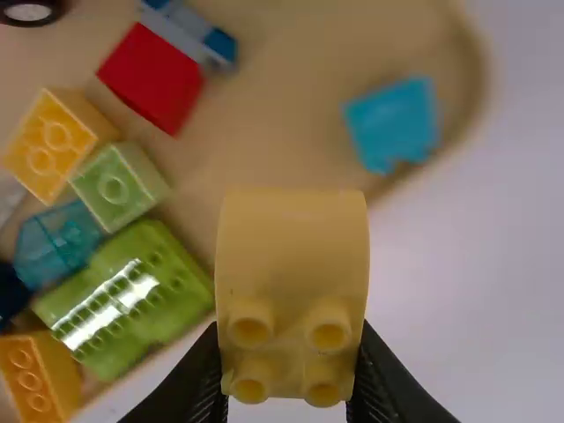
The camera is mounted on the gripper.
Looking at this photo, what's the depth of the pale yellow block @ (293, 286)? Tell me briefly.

About 76 mm.

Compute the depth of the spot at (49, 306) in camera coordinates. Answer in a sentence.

I'd estimate 184 mm.

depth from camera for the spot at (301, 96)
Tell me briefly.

Somewhere near 156 mm.

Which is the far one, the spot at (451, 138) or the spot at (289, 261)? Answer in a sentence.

The spot at (451, 138) is further.

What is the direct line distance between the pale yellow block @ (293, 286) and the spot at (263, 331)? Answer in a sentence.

It's about 12 mm.

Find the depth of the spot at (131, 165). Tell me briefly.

Approximately 156 mm.

